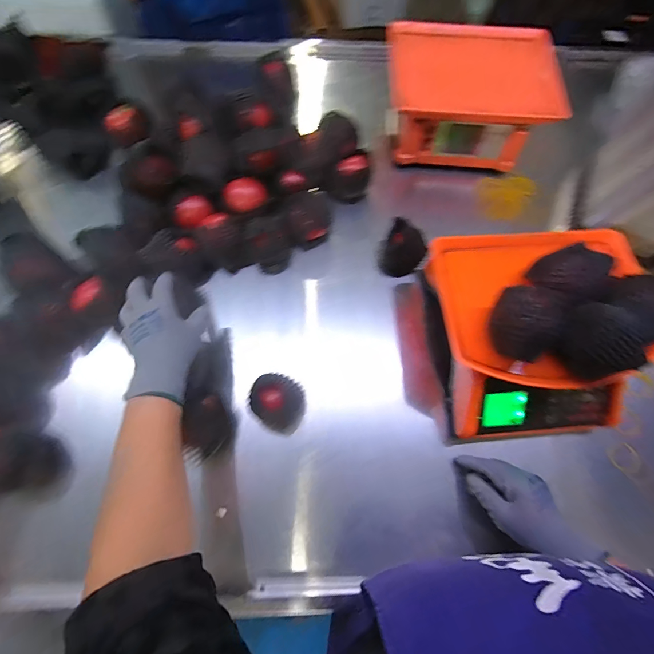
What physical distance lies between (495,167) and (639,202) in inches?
9.85

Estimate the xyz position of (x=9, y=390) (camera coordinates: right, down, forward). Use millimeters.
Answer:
(-466, 93, 474)

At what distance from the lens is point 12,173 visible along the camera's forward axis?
2.177 ft

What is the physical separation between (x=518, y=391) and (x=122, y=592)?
494mm

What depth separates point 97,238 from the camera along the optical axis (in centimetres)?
50.7

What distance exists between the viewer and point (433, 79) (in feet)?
2.422

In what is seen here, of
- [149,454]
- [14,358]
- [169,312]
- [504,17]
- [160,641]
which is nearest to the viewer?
[160,641]

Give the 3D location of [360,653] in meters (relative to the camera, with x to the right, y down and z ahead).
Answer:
(0.021, 0.209, 0.208)

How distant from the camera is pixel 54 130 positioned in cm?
68.1

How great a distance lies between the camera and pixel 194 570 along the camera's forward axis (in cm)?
28.1

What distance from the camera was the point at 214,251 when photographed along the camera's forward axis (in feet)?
1.790

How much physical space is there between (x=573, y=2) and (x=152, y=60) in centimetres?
146.8

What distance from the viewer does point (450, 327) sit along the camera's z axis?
0.419m

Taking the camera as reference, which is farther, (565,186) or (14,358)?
(565,186)

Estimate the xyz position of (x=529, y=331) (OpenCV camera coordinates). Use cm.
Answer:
(22.8, 0.5, 36.4)

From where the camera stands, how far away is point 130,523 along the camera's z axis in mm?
273

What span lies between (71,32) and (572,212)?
1229 millimetres

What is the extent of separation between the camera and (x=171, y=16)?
776 millimetres

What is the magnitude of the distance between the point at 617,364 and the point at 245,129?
63.3cm

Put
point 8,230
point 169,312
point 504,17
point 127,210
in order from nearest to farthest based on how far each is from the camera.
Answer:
1. point 169,312
2. point 127,210
3. point 8,230
4. point 504,17

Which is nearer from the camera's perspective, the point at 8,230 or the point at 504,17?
the point at 8,230

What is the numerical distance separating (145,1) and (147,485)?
3.544 ft

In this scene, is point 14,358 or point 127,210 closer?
point 14,358
